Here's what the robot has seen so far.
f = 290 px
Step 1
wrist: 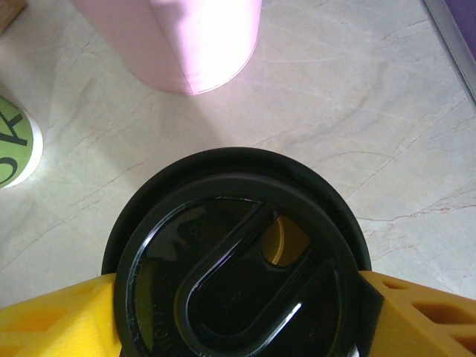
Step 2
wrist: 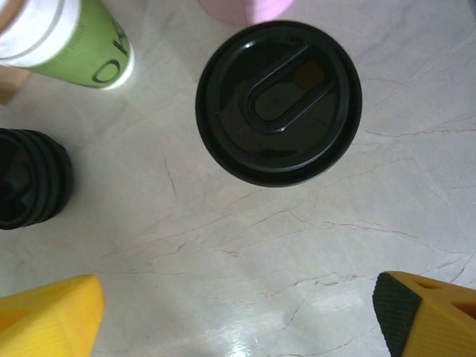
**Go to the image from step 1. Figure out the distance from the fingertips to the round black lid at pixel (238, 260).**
0.5 inches

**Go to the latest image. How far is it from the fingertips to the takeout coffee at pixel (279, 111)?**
3.6 inches

